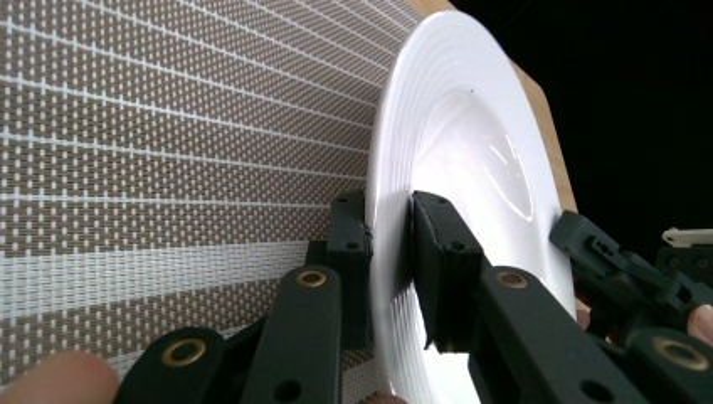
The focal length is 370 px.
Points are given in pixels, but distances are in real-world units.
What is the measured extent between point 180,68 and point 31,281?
2.66 inches

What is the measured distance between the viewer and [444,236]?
0.081m

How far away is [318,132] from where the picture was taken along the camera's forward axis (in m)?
0.147

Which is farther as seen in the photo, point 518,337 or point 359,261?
point 359,261

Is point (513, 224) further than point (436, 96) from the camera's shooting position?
Yes

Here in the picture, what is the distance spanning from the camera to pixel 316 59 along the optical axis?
0.515 feet

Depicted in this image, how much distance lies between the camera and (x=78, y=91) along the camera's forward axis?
87 mm

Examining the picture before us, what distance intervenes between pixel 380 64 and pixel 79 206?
0.514 ft

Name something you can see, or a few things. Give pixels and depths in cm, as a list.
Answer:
- plate [470,169]: 20.0 cm

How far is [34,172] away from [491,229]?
19.9 cm

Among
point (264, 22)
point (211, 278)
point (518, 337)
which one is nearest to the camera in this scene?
point (518, 337)

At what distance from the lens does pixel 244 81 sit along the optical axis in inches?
4.93

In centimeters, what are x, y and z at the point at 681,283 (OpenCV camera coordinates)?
(18.5, 4.6, 20.6)

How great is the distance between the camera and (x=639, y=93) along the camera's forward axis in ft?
3.160

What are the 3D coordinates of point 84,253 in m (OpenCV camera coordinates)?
(-0.060, 0.011, 0.080)

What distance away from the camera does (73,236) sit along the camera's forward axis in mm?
79

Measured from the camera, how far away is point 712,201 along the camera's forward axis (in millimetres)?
913

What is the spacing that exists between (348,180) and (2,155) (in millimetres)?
105
